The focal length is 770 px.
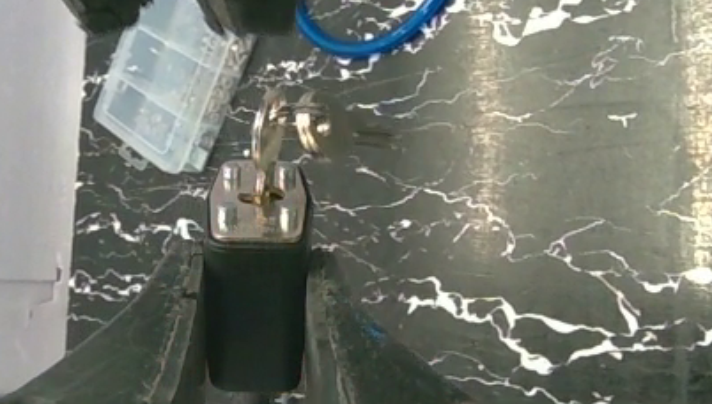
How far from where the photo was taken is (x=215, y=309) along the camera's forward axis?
12.6 cm

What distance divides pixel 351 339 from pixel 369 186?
0.486m

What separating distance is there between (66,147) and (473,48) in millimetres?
488

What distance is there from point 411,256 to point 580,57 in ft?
0.573

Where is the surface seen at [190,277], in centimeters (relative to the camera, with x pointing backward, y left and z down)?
(-12.3, 2.7, 1.2)

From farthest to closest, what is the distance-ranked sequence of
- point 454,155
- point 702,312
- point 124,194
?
point 124,194, point 454,155, point 702,312

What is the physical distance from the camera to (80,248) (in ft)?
2.596

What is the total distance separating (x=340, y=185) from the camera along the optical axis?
0.598m

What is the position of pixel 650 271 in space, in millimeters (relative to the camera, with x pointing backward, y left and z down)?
(-465, -168, 40)

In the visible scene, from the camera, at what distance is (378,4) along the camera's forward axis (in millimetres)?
591

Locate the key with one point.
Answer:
(275, 132)

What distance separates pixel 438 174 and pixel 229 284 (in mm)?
434

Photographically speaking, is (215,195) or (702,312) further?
(702,312)

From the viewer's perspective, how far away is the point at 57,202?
0.813 metres

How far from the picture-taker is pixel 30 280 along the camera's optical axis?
0.790 metres

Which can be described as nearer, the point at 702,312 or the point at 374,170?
the point at 702,312

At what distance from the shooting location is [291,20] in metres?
0.107

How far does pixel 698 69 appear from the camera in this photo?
458 mm
